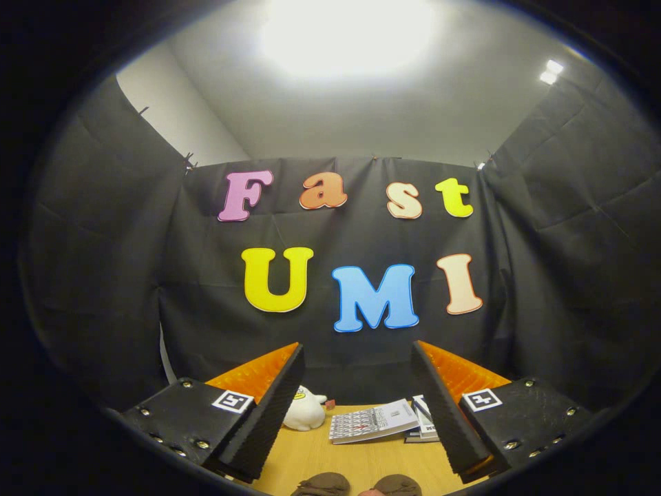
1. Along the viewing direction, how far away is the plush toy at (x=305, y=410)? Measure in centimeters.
47.6 centimeters
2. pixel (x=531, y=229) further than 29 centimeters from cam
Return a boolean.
true
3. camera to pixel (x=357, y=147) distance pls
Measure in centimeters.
244.0 centimeters
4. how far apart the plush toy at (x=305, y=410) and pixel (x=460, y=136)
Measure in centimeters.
290.6 centimeters
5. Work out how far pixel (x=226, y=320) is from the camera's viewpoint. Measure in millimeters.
880 millimeters
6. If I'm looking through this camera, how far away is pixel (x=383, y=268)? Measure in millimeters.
935 millimeters
